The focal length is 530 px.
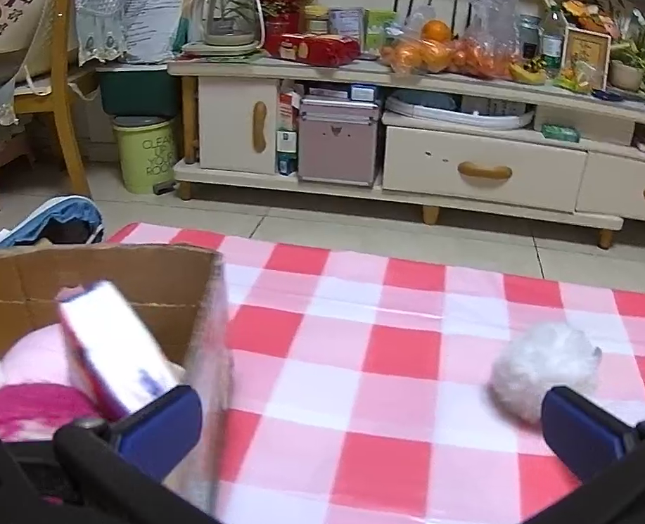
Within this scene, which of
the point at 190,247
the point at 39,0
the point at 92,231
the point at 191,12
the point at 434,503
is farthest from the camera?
the point at 191,12

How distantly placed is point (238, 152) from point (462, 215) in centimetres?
62.1

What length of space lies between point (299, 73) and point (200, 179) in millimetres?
407

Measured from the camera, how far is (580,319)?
38.0 cm

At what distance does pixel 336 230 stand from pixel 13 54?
3.278 ft

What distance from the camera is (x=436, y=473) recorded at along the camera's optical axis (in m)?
0.27

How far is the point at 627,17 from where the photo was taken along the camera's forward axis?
115.9 cm

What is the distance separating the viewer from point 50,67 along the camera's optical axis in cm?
118.7

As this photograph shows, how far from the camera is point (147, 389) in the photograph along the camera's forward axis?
0.531ft

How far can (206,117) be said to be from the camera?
1.33 m

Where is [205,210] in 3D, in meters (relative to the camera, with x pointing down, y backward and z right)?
(-0.138, -1.404, -0.319)

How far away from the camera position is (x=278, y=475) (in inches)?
10.56

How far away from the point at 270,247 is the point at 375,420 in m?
0.21

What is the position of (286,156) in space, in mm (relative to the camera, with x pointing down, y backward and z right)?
(-272, -1343, -95)

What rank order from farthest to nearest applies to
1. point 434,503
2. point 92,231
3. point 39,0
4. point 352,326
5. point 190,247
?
1. point 39,0
2. point 92,231
3. point 352,326
4. point 190,247
5. point 434,503

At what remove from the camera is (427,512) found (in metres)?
0.25

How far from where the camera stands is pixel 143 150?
1.44 meters

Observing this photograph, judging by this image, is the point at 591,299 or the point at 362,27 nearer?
the point at 591,299

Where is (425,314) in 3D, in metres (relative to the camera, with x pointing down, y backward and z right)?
(0.039, -0.390, 0.078)

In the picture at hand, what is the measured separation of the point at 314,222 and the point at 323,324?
97.9 centimetres

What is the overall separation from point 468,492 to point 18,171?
190.6 centimetres

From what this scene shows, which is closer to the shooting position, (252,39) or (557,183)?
(557,183)

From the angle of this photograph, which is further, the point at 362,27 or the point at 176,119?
the point at 176,119
